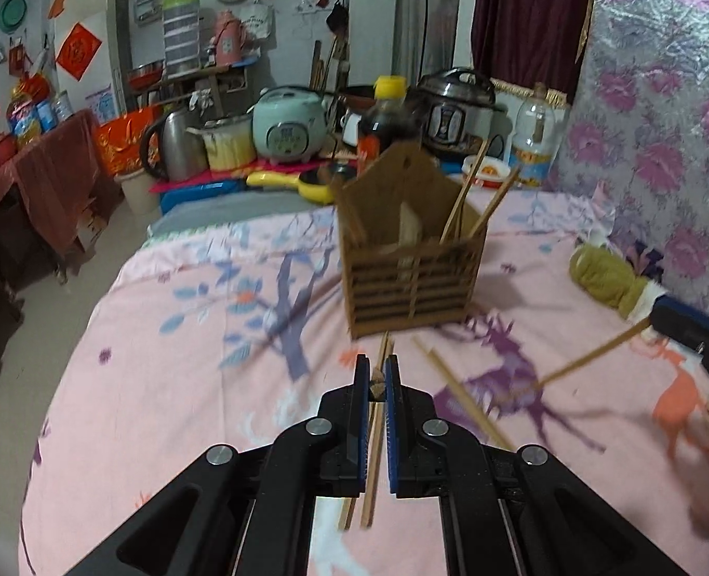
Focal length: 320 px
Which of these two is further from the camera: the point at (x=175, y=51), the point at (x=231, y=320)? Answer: The point at (x=175, y=51)
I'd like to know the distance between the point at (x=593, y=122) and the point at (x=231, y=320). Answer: ~0.822 m
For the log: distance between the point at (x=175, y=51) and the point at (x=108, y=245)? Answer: ~1.218 m
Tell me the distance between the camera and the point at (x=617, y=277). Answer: ~0.348 m
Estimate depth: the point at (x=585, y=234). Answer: ~0.532 m
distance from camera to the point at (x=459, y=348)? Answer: ~0.338 m
